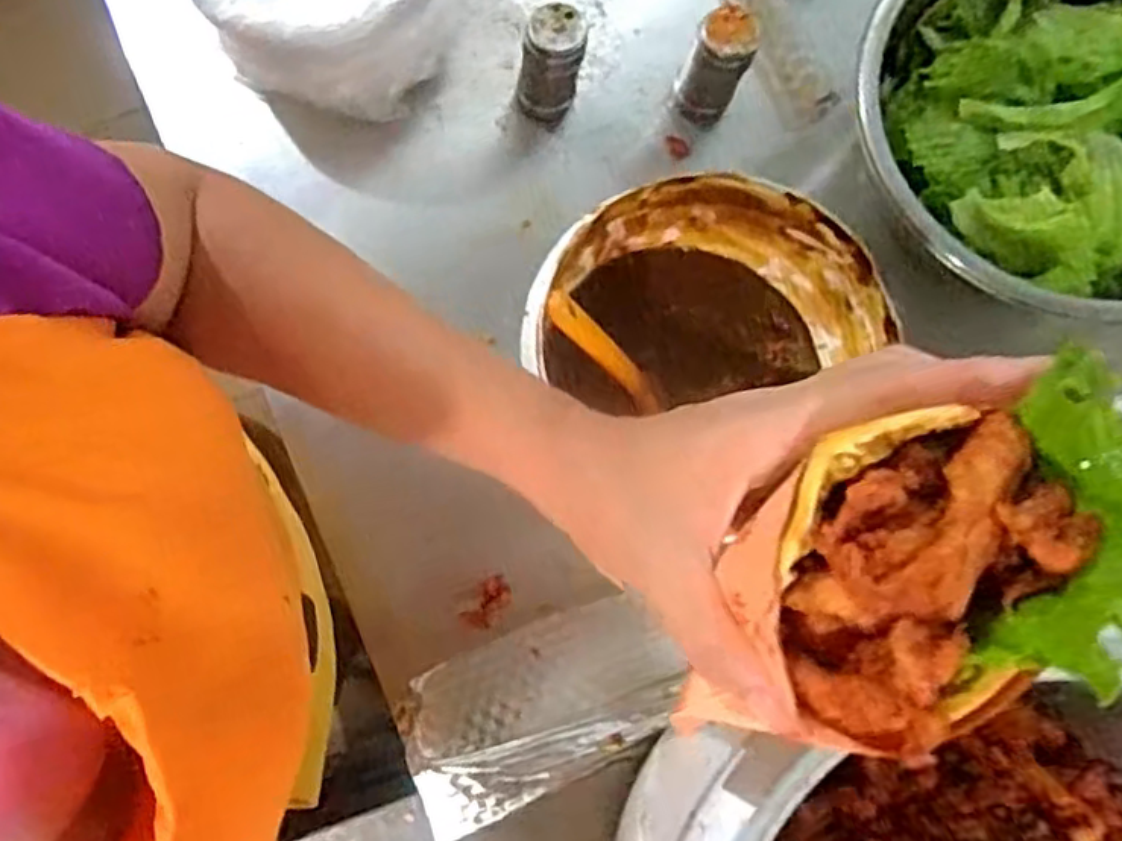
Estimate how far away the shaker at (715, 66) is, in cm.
60.5
